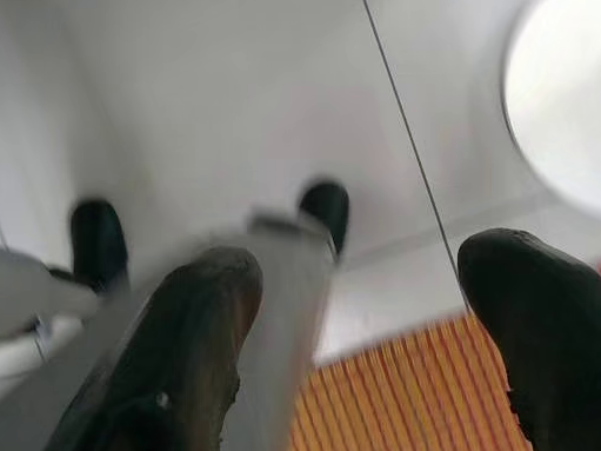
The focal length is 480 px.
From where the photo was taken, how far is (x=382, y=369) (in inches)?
25.16

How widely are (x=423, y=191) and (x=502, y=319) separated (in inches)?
20.74

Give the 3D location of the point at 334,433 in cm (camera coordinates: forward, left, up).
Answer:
(64.7, -4.6, -27.9)

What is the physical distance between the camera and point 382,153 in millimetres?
598

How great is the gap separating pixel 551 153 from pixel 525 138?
0.118 ft

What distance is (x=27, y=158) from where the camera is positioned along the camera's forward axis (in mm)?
658

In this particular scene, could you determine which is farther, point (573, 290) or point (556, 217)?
point (556, 217)

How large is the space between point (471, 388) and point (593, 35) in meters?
0.46

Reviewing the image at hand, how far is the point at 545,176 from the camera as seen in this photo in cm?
56.4

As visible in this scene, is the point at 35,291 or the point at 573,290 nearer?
the point at 573,290

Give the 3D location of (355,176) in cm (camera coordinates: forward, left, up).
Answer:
(60.5, -7.1, 6.3)

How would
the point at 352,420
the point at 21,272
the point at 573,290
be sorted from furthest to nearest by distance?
the point at 352,420 → the point at 21,272 → the point at 573,290

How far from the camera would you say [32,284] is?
473 millimetres

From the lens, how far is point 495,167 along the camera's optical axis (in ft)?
1.90

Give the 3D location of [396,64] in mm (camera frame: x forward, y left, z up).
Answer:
(588, -121, 203)

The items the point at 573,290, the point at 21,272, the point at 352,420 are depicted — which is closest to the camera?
the point at 573,290

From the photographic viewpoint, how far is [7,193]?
2.155ft

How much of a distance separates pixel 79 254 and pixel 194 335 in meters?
0.61

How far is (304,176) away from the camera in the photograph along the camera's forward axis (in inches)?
24.14

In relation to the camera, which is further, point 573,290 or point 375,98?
point 375,98

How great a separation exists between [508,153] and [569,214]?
0.345 ft

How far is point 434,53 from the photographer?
0.58 metres

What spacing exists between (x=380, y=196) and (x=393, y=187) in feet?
0.06
